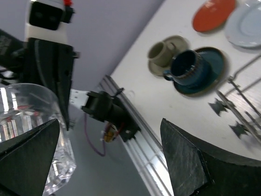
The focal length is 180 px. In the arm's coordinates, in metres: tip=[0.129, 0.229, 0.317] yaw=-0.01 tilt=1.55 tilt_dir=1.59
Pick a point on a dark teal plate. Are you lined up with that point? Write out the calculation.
Dark teal plate: pixel (209, 64)
Spot straight below the gripper: (250, 185)
Offset right in the image ≈ 0.023 m, ignoring height (the point only appears left of the landing spot because of the viewpoint)
Offset up in the image ≈ 0.271 m
Image right, in the arm's axes = (cos(yaw), sin(yaw)) = (cos(-0.01), sin(-0.01)) = (1.000, -0.010)
Image up, in the arm's axes = (-sin(yaw), cos(yaw)) = (0.010, 1.000)
Move = offset right * image right + offset up * image up = 0.023 * (1.000, -0.010) + 0.271 * (0.010, 1.000) = (0.026, 0.271) m
New position = tip + move = (0.129, 0.229) + (0.026, 0.271) = (0.155, 0.500) m
Distance to move = sqrt(0.026^2 + 0.271^2) = 0.272 m
Lined up (within 0.02 m)? 0.272 >= 0.02, so no
